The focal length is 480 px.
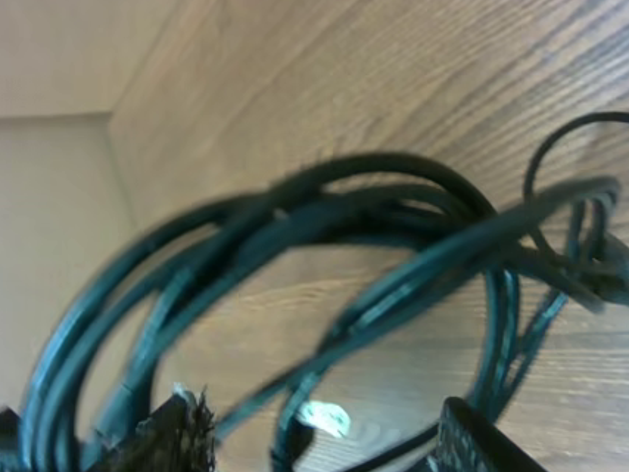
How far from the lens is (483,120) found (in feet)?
1.062

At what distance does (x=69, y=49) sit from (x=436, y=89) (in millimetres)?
527

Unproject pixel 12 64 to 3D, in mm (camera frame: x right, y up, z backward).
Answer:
(-395, 224, -636)

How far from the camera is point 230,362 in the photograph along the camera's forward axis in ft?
2.418

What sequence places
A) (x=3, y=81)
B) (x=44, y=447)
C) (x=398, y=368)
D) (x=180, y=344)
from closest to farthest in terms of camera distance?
(x=44, y=447) → (x=398, y=368) → (x=3, y=81) → (x=180, y=344)

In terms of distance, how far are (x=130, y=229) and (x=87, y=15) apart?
43.8 cm

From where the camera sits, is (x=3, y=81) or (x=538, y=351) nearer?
(x=538, y=351)

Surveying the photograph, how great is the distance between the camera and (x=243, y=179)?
581mm

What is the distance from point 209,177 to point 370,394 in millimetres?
350

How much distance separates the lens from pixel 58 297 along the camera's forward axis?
834 mm

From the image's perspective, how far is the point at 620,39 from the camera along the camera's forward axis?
0.825ft

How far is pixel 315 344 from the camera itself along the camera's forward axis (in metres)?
0.546

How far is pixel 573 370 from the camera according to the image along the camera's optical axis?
314 mm

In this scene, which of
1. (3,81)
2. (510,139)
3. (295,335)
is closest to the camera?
(510,139)

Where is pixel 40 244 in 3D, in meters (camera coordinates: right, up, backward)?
(-0.473, -0.014, -0.836)

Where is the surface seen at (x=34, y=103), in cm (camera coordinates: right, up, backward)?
(-44.0, 20.7, -76.4)

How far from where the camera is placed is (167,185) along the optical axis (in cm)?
76.3

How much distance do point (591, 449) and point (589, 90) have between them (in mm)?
236

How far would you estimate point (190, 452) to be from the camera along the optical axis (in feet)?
0.257

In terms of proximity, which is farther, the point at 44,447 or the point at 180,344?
the point at 180,344

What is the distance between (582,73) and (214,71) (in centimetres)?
42.5

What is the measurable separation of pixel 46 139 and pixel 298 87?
0.621 m

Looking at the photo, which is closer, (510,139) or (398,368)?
(510,139)
